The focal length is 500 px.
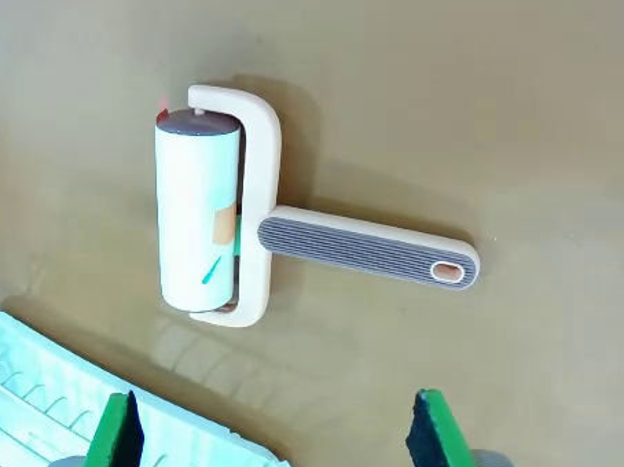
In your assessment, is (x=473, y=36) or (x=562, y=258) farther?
(x=562, y=258)

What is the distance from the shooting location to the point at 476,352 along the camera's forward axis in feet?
0.869

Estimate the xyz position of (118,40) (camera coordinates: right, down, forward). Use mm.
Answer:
(-107, -109, 249)

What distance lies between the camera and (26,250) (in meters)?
0.331

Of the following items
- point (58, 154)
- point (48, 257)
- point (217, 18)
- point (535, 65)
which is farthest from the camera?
point (48, 257)

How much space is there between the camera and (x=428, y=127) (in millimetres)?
226

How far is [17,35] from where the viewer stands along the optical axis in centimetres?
26.3

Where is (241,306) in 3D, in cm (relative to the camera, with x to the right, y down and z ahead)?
(-3.8, 4.0, 26.5)

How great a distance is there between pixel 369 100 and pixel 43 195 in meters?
0.227

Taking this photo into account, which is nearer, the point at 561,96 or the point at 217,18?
the point at 561,96

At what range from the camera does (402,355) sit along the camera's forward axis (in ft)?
0.908

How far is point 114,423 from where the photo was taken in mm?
116

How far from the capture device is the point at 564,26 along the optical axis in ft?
0.616

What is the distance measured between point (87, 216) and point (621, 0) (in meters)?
0.325

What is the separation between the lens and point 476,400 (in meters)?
0.278

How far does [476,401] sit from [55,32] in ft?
1.116

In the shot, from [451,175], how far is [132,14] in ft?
0.617

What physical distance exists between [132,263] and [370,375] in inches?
6.54

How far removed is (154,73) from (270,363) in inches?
7.42

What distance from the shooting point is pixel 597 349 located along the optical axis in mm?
244

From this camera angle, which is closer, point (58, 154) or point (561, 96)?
point (561, 96)

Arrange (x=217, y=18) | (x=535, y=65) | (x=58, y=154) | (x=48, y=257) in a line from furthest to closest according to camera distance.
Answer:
1. (x=48, y=257)
2. (x=58, y=154)
3. (x=217, y=18)
4. (x=535, y=65)

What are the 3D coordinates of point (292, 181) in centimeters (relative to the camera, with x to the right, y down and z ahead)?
(-1.0, -2.6, 25.1)
